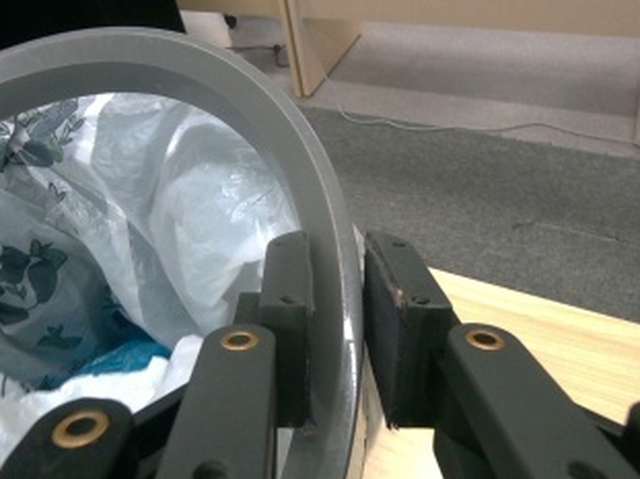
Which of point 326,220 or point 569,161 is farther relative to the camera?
point 569,161

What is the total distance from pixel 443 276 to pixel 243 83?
346mm

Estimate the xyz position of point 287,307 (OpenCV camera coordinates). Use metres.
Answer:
(-0.006, 0.011, 0.074)

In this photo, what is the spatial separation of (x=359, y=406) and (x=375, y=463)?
0.306 m

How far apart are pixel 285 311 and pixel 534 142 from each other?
163.2 centimetres

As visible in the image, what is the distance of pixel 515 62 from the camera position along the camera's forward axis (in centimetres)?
183.6

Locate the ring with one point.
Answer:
(169, 54)

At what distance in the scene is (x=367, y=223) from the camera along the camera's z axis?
136.5 centimetres

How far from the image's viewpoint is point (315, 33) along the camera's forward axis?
1.766 metres

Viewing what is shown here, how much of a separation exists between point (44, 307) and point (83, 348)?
0.147ft

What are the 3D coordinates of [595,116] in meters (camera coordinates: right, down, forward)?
(0.931, -0.419, 1.562)

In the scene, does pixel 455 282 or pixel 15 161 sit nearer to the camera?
pixel 15 161

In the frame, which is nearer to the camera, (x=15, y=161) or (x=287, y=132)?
(x=287, y=132)

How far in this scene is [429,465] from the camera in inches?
13.69

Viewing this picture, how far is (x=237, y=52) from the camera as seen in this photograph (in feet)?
7.180

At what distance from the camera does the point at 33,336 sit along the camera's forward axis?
0.885 ft

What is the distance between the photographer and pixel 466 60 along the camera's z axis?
74.35 inches

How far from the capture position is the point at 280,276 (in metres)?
0.083

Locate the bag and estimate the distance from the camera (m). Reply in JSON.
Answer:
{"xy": [13, 262], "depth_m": 0.252}
